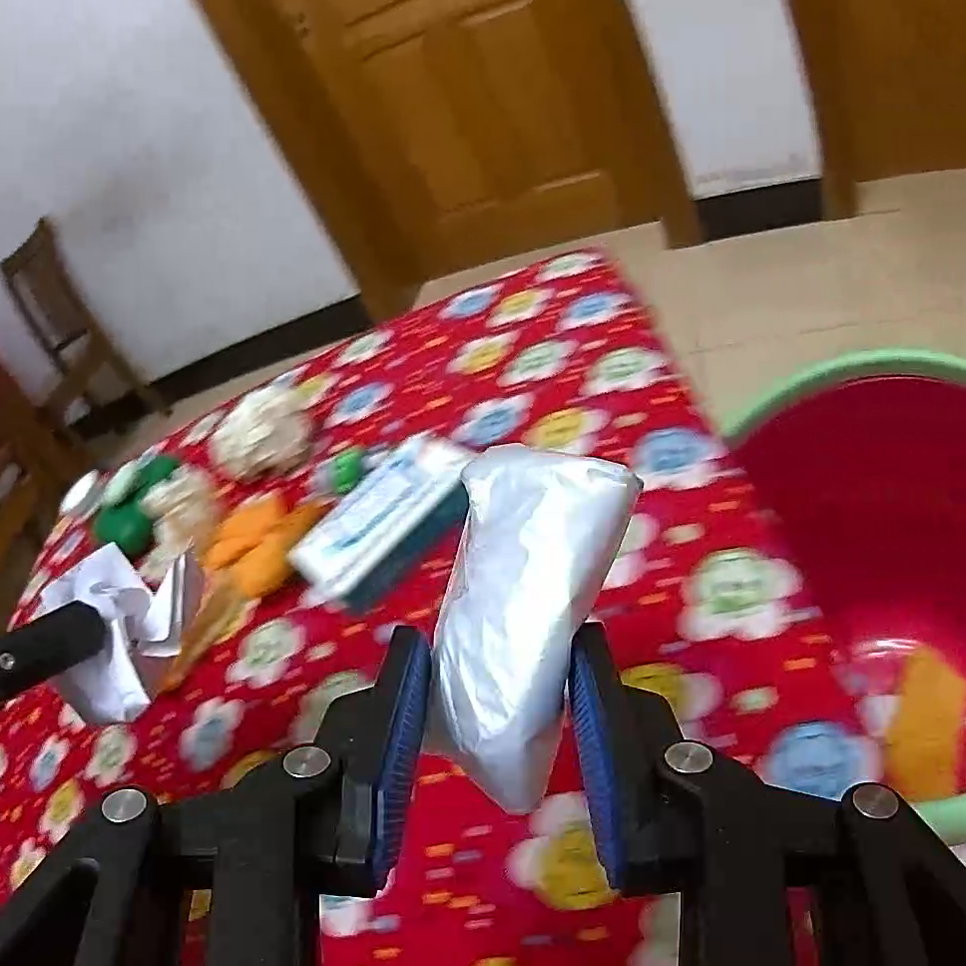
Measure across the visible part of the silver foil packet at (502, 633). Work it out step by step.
True size ~ 6.4 cm
Endpoints: (461, 765), (560, 453)
Size in pixels = sqrt((560 - 461)**2 + (765 - 453)**2) = 327 px
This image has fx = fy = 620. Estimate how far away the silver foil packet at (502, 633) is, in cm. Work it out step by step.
Depth = focal length * true size / size in pixels = 620 * 6.4 / 327 = 12.1 cm
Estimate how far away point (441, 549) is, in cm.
27.3
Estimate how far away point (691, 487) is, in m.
0.24
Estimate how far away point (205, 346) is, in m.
1.94
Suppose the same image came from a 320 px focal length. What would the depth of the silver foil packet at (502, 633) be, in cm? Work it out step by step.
Depth = focal length * true size / size in pixels = 320 * 6.4 / 327 = 6.3 cm
